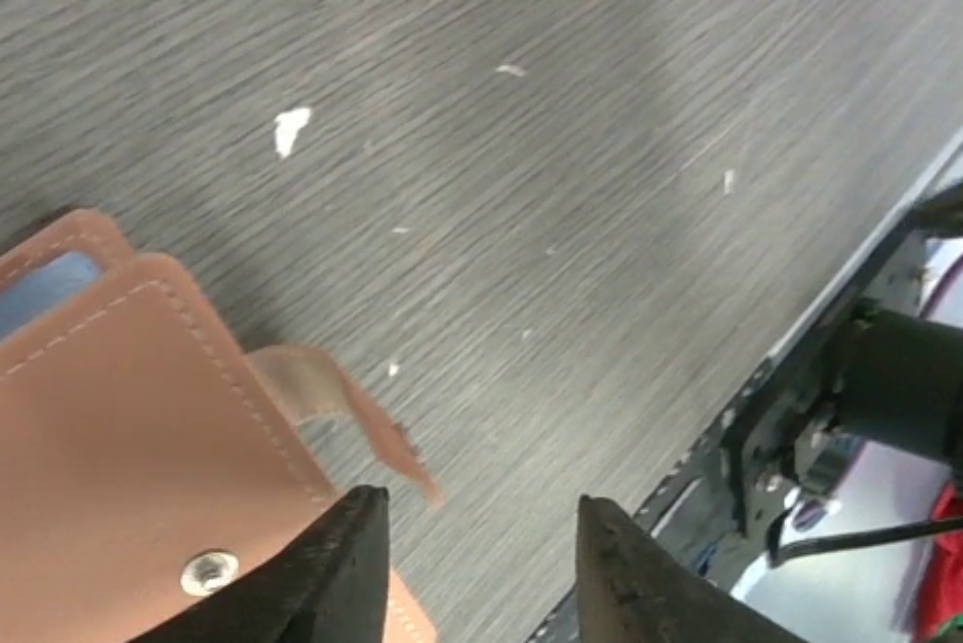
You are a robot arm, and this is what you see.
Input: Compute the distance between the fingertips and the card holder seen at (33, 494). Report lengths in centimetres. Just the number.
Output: 6.7
